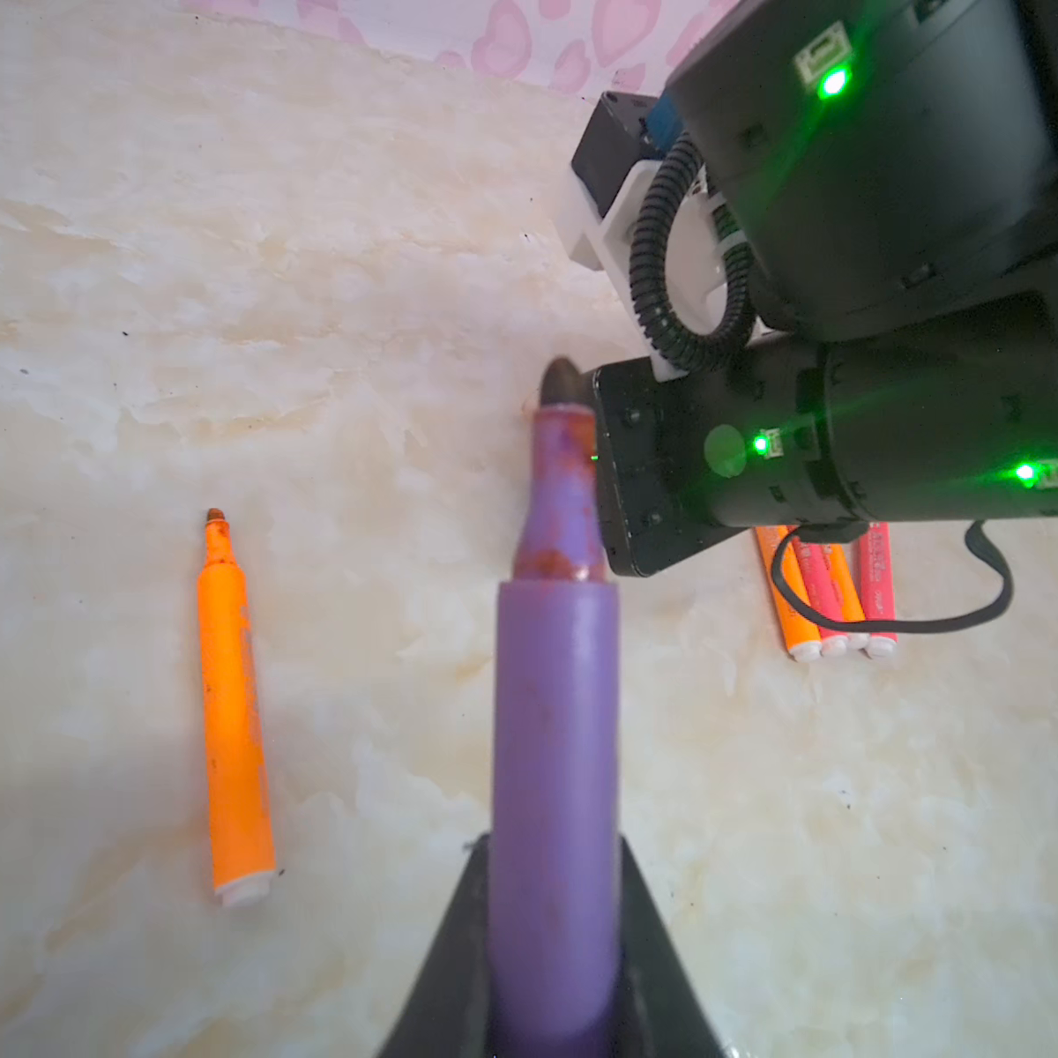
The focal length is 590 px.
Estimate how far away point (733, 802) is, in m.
0.241
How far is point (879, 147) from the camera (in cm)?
9.8
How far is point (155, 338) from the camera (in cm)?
25.7
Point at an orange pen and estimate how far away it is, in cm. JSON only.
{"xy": [234, 706], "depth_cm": 18.3}
